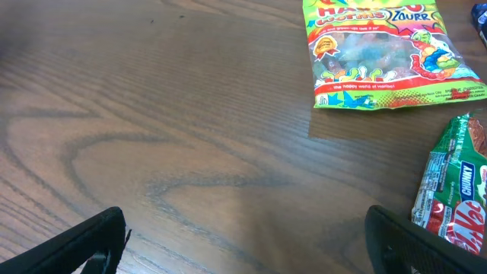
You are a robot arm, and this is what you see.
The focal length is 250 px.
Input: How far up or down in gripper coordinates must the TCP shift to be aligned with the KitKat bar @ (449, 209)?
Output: 35 millimetres down
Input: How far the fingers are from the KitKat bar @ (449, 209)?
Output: About 145 millimetres
